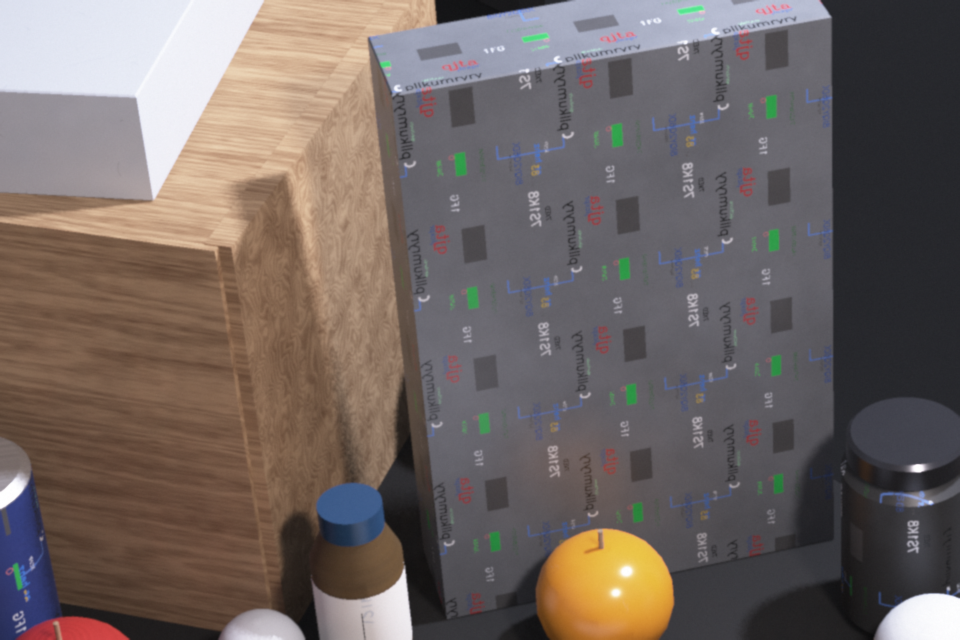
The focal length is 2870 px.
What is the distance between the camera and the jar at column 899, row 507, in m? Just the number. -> 1.3
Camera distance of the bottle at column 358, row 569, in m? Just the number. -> 1.3
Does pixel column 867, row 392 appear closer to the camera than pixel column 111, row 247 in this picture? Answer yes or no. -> no
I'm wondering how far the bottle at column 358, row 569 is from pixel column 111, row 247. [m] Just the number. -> 0.2
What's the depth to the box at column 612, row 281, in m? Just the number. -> 1.3
